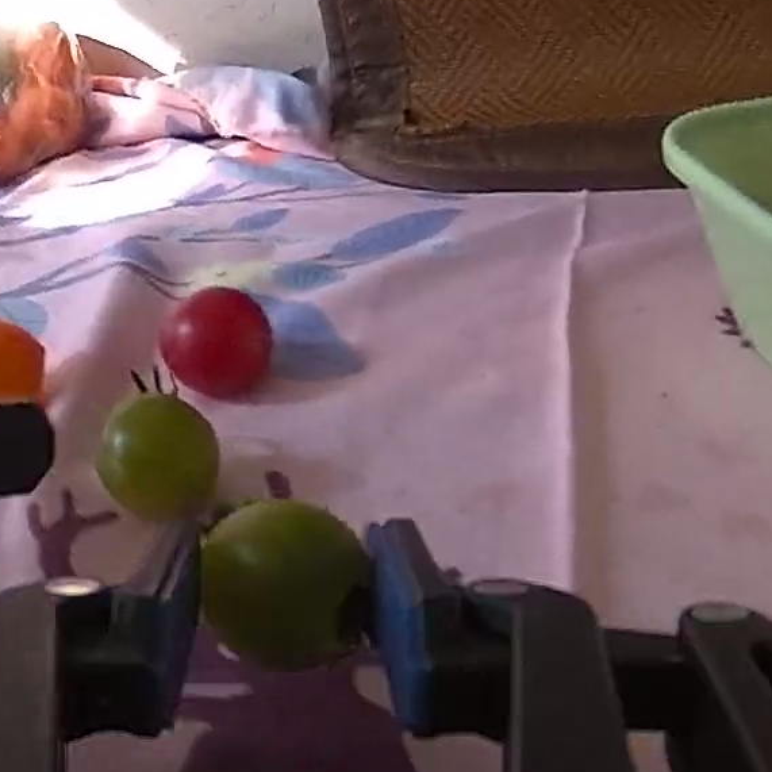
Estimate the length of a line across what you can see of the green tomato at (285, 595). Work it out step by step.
Actual span ~ 2.4 cm
Edges: (285, 500), (285, 669)
Span in the image = 669 - 500 = 169 px
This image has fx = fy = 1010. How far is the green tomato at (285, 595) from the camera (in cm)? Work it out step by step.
Depth = focal length * actual span / span in the image = 1010 * 2.4 / 169 = 14.3 cm
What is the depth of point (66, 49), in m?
0.49
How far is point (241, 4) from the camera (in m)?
0.48
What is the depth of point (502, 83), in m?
0.44
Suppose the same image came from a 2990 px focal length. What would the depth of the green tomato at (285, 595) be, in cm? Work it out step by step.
Depth = focal length * actual span / span in the image = 2990 * 2.4 / 169 = 42.5 cm
